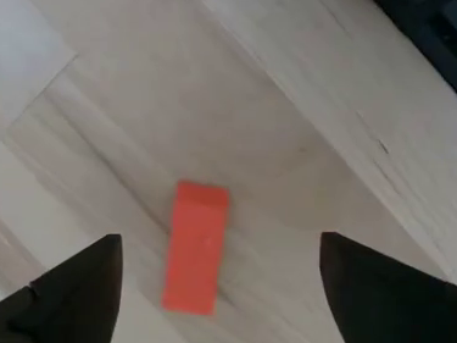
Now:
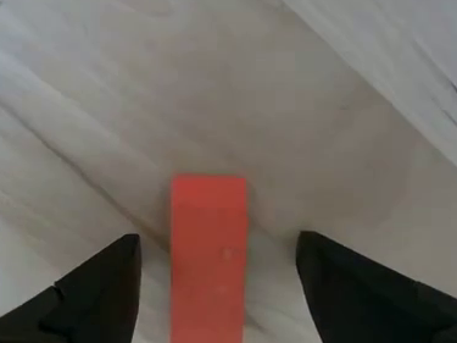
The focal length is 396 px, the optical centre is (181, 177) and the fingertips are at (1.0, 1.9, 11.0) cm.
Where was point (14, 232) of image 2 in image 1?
[65, 208]
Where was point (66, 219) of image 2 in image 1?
[102, 205]
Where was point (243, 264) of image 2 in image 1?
[219, 250]
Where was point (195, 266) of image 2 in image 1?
[183, 246]
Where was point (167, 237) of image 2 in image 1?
[168, 224]
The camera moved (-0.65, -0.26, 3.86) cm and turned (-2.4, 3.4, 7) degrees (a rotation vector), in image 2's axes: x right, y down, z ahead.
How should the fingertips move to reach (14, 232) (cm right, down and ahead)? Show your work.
In image 1: (65, 208)
Lens distortion: small
With the camera's turn undone = (65, 208) rotated by (2.4, -3.4, -7) degrees = (43, 207)
Parallax in x = 43 - 14 = 29 px
Pixels from centre = 43 - 181 = -138 px
Depth = (focal length · move right - pixels from centre · move ahead) / parallax = (396 · (-0.65) - (-138) · 3.86) / 29 = (-257.4 - (-532.68)) / 29 = 275.28 / 29 = 9.5 cm
Right of the camera = (x - centre x) · depth / focal length = (14 - 181) · 9.5 / 396 = -4.0 cm
Down from the camera = (y - centre y) · depth / focal length = (232 - 177) · 9.5 / 396 = 1.3 cm
Offset = (right, down, depth) - fingertips = (-4.0, 1.3, 9.5) - (1.0, 1.9, 11.0) = (-5.0, -0.6, -1.5) cm
Between the fingers? no
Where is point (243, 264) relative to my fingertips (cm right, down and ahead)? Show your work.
In image 1: (219, 250)
Lens distortion: small
With the camera's turn undone = (219, 250) rotated by (2.4, -3.4, -7) degrees = (203, 229)
Parallax in x = 203 - 243 = -40 px
Pixels from centre = 203 - 181 = 22 px
Depth = (focal length · move right - pixels from centre · move ahead) / parallax = (396 · (-0.65) - 22 · 3.86) / (-40) = (-257.4 - 84.92) / (-40) = -342.32 / (-40) = 8.6 cm
Right of the camera = (x - centre x) · depth / focal length = (243 - 181) · 8.6 / 396 = 1.3 cm
Down from the camera = (y - centre y) · depth / focal length = (264 - 177) · 8.6 / 396 = 1.9 cm
Offset = (right, down, depth) - fingertips = (1.3, 1.9, 8.6) - (1.0, 1.9, 11.0) = (0.3, 0.0, -2.4) cm
Between the fingers? yes
